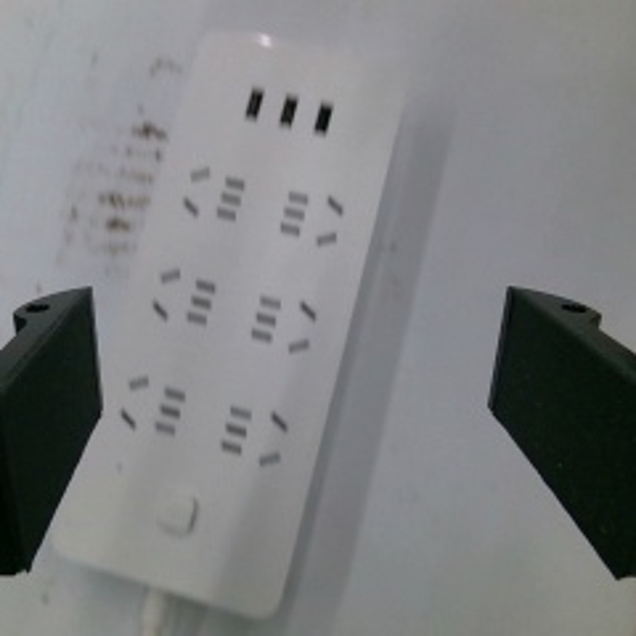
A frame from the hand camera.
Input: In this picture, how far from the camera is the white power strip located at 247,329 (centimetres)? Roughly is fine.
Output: Approximately 21 centimetres
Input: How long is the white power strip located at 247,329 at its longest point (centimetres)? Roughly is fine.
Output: Approximately 21 centimetres
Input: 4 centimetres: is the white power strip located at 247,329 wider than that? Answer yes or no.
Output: Yes
